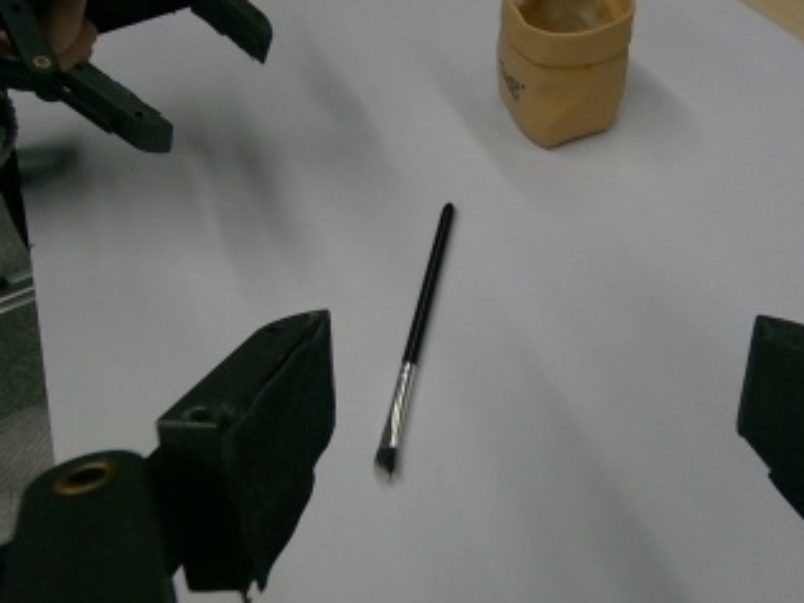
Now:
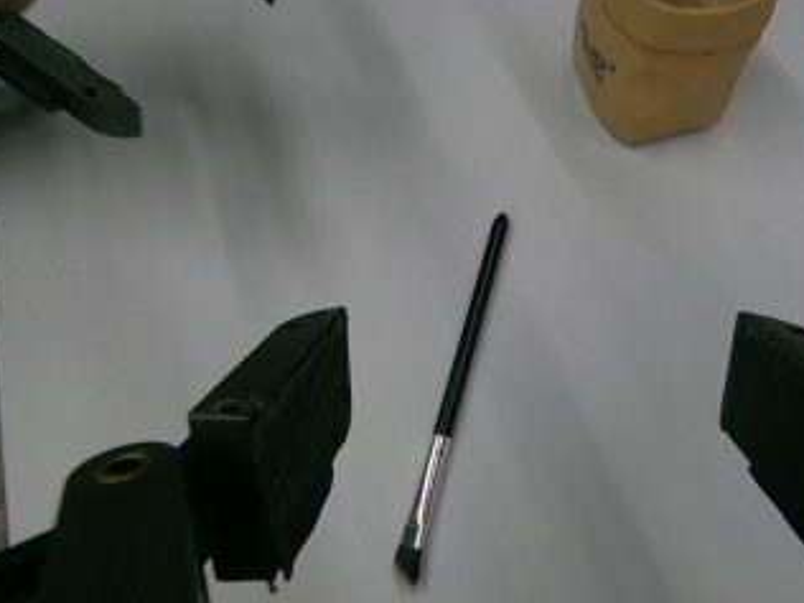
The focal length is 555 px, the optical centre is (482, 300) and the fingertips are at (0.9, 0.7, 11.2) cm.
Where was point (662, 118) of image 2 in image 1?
[567, 121]
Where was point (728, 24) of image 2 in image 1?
[599, 41]
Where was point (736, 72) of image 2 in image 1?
[620, 81]
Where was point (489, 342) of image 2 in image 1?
[441, 313]
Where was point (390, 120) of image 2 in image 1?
[355, 148]
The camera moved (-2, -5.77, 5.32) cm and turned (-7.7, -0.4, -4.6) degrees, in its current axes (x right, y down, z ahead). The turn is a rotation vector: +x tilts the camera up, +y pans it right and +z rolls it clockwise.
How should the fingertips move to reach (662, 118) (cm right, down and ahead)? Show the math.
In image 1: (567, 121)
Lens distortion: small
With the camera's turn undone = (567, 121) rotated by (7.7, 0.4, 4.6) degrees = (594, 42)
Shift in y = 42 − 118 = -76 px
Pixels from centre = 42 − 300 = -258 px
Depth = (focal length × move down − pixels from centre × move ahead) ÷ shift = (555 × (-5.77) − (-258) × 5.32) ÷ (-76) = (-3202.35 − (-1372.56)) ÷ (-76) = -1829.79 ÷ (-76) = 24.1 cm
Right of the camera = (x − centre x) × depth ÷ focal length = (662 − 482) × 24.1 ÷ 555 = 7.8 cm
Down from the camera = (y − centre y) × depth ÷ focal length = (118 − 300) × 24.1 ÷ 555 = -7.9 cm
Offset = (right, down, depth) − fingertips = (7.8, -7.9, 24.1) − (0.9, 0.7, 11.2) = (6.9, -8.6, 12.9) cm
Is that point where the fingertips would close? no
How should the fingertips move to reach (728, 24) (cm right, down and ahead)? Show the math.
In image 1: (599, 41)
Lens distortion: small
With the camera's turn undone = (599, 41) rotated by (7.7, 0.4, 4.6) degrees = (637, -45)
Shift in x = 637 − 728 = -91 px
Pixels from centre = 637 − 482 = 155 px
Depth = (focal length × move right − pixels from centre × move ahead) ÷ shift = (555 × (-2) − 155 × 5.32) ÷ (-91) = (-1110 − 824.6) ÷ (-91) = -1934.6 ÷ (-91) = 21.3 cm
Right of the camera = (x − centre x) × depth ÷ focal length = (728 − 482) × 21.3 ÷ 555 = 9.4 cm
Down from the camera = (y − centre y) × depth ÷ focal length = (24 − 300) × 21.3 ÷ 555 = -10.6 cm
Offset = (right, down, depth) − fingertips = (9.4, -10.6, 21.3) − (0.9, 0.7, 11.2) = (8.5, -11.3, 10.1) cm
Is that point where the fingertips would close? no
